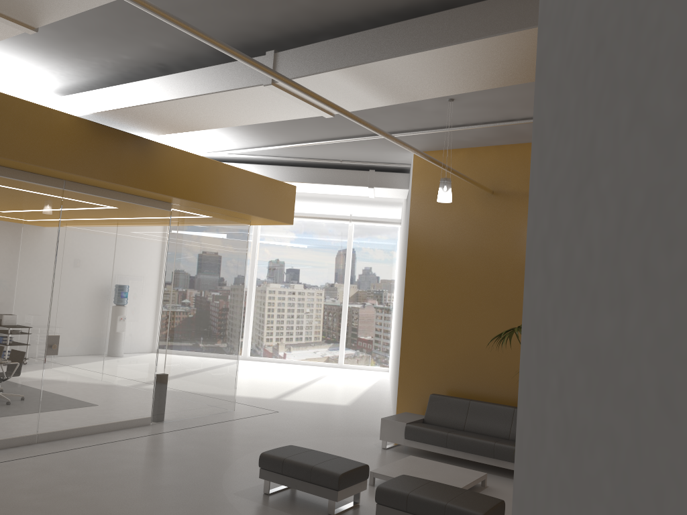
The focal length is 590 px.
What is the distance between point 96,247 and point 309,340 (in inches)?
405

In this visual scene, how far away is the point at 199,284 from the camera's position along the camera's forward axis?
944 centimetres

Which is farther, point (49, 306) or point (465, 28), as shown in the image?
point (49, 306)

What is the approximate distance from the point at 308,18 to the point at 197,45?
1.40 metres

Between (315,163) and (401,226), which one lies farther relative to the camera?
(401,226)

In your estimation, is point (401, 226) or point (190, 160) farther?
point (401, 226)

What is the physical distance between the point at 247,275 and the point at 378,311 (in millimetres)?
4064

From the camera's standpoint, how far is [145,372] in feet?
28.3

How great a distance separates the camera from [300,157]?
1065 centimetres

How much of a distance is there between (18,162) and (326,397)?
761cm

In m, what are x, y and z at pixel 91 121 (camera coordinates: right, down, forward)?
(-3.08, -1.66, 7.27)

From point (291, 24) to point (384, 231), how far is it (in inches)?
492

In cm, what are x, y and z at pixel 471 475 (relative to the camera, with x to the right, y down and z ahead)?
(147, 249, 681)

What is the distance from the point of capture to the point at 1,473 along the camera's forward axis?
6.11m

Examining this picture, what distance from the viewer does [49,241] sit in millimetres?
7386

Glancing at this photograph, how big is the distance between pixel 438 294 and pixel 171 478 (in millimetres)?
4699

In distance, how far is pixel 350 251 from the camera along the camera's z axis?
17.7 meters

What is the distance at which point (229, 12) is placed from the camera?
5.27m

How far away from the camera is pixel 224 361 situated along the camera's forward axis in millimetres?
9929

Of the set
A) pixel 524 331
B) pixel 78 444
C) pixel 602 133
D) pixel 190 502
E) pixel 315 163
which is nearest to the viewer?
pixel 602 133

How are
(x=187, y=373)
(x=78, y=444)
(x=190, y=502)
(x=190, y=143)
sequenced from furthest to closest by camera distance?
(x=190, y=143), (x=187, y=373), (x=78, y=444), (x=190, y=502)

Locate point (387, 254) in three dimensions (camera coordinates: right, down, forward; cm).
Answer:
(130, -9, 1765)

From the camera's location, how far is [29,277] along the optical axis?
7198mm
